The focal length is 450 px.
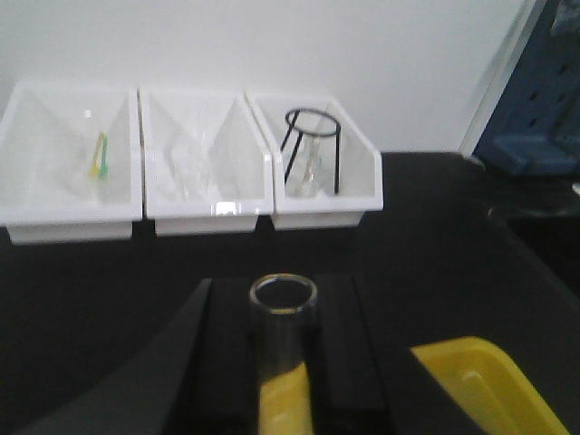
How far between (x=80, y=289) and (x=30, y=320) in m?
0.056

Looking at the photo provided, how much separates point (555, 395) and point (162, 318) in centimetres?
43.2

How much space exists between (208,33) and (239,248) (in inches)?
12.08

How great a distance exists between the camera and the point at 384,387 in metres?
0.075

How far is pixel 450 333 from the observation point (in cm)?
52.7

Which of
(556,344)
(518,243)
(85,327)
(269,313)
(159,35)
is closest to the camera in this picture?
(269,313)

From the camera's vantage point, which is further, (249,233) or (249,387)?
(249,233)

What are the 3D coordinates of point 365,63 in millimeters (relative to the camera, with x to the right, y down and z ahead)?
(141, -222, 732)

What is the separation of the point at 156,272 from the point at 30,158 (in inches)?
9.31

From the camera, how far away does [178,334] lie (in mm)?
88

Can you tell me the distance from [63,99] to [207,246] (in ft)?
0.948

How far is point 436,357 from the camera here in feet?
1.510

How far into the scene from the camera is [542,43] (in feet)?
2.524

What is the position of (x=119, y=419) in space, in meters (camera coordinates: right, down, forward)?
(-0.022, 0.031, 0.063)

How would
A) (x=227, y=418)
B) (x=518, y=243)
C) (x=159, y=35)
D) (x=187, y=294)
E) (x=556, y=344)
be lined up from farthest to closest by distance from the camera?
1. (x=518, y=243)
2. (x=159, y=35)
3. (x=556, y=344)
4. (x=187, y=294)
5. (x=227, y=418)

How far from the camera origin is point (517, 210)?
771 mm

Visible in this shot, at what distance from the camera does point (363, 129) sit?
0.817 metres

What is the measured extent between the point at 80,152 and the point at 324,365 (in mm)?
604

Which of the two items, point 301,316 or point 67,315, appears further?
point 67,315

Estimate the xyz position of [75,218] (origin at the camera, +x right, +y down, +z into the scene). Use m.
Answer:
(-0.222, 0.021, 0.489)

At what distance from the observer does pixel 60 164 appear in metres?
0.620

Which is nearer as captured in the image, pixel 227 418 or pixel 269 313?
pixel 227 418

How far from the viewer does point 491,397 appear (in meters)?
0.468
